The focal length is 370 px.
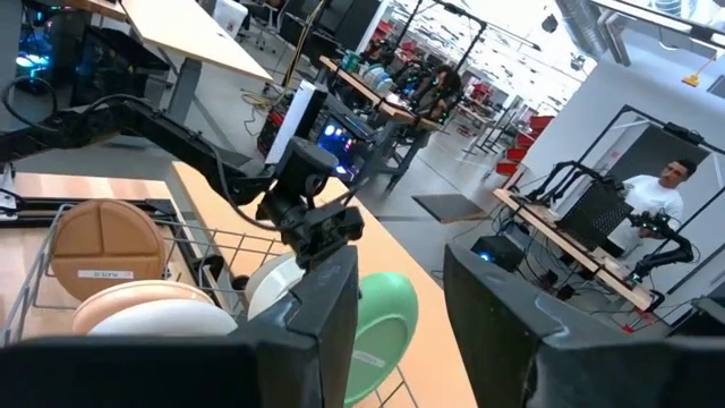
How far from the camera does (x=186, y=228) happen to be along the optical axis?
90.4 centimetres

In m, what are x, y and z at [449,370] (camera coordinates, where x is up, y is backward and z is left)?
(-0.446, -0.962, -0.232)

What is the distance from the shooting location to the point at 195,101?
10.402 ft

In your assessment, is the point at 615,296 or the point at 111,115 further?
the point at 615,296

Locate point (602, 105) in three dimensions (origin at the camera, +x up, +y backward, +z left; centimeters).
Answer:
(108.5, -417.7, -276.8)

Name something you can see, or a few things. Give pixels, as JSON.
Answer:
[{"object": "person", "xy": [671, 194]}]

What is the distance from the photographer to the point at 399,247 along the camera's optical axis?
55.33 inches

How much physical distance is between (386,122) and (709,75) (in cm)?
315.9

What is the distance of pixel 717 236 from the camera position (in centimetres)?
341.2

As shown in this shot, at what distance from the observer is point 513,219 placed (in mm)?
2907

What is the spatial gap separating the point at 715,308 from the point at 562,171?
135.1cm

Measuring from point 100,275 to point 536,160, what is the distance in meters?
4.964

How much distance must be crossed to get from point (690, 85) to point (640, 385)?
4949mm

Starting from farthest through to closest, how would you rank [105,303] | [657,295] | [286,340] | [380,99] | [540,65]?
1. [540,65]
2. [380,99]
3. [657,295]
4. [105,303]
5. [286,340]

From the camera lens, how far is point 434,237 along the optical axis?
3265 mm

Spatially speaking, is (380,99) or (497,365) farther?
(380,99)

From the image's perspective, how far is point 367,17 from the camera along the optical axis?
148.51 inches

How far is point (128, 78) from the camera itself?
83.19 inches
